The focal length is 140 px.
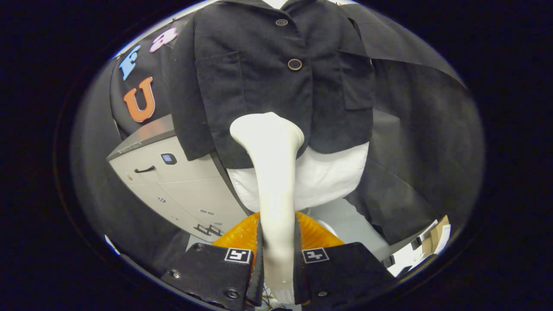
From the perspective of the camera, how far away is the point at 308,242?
8.1cm

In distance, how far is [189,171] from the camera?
30.2 cm

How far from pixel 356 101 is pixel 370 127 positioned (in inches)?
3.72

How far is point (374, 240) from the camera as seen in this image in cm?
74.2

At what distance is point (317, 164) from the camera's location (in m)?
0.299

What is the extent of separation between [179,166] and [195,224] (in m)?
0.478

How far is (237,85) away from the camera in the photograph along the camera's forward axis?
0.184 meters

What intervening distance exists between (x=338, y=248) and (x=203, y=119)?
274 millimetres

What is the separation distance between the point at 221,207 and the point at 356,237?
3.543 ft

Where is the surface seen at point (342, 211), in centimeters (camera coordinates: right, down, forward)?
(56.8, 56.9, 108.6)

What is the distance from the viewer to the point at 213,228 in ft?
1.868

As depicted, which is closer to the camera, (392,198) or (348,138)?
(348,138)

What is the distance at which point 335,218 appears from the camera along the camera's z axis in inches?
40.90

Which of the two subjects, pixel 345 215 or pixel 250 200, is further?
pixel 345 215

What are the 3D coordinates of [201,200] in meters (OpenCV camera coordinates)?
(-0.262, 0.164, 0.390)

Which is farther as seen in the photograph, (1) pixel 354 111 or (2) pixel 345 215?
(2) pixel 345 215

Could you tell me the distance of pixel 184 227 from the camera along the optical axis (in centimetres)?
55.4

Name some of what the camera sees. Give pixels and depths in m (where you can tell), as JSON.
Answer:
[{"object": "patch pocket", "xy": [218, 82], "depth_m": 0.173}, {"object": "steamer", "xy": [274, 181]}, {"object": "pale grey cabinet", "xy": [173, 190], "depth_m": 0.336}, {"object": "jacket", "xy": [276, 77], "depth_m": 0.190}, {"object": "white form", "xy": [328, 177], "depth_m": 0.323}]
